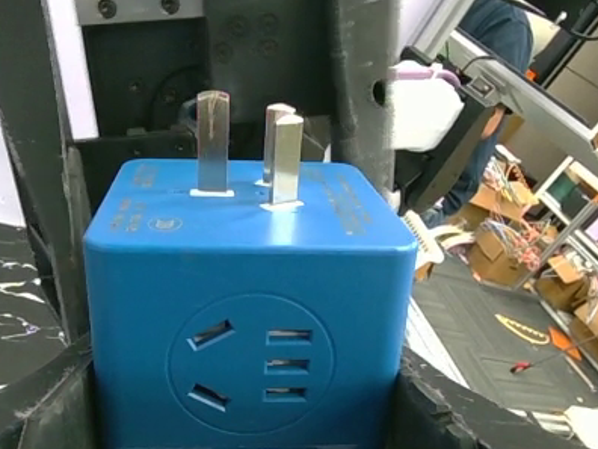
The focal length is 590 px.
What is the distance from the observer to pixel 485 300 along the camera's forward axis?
3.649 m

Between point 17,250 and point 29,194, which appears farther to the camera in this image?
point 17,250

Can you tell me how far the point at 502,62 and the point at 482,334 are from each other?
2.535 metres

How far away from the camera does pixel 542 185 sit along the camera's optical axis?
4430mm

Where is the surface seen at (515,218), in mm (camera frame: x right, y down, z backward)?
(1456, -33, -4090)

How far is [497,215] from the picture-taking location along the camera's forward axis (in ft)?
13.310

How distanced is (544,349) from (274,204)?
3.770 metres

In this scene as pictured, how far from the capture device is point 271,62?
187 mm

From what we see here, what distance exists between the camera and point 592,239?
410.9cm

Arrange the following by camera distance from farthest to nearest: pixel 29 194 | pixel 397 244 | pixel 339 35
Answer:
pixel 339 35, pixel 29 194, pixel 397 244

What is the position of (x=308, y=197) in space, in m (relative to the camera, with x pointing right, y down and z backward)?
(0.002, -0.005, -0.123)

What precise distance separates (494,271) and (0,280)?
3.630m

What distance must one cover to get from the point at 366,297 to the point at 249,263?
0.072ft

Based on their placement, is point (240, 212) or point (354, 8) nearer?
point (240, 212)

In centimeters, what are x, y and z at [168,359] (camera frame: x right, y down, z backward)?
(-2.4, 2.4, -10.4)

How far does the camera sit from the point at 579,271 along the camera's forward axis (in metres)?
3.949

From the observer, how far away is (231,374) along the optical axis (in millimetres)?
107

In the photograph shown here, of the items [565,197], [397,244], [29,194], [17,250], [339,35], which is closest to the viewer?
[397,244]

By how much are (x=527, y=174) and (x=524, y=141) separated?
0.255m

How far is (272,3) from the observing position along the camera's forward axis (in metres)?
0.184

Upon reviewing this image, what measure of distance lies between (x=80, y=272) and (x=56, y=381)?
0.055 meters

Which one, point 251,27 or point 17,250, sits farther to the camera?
point 17,250

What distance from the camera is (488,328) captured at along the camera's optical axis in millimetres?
3351
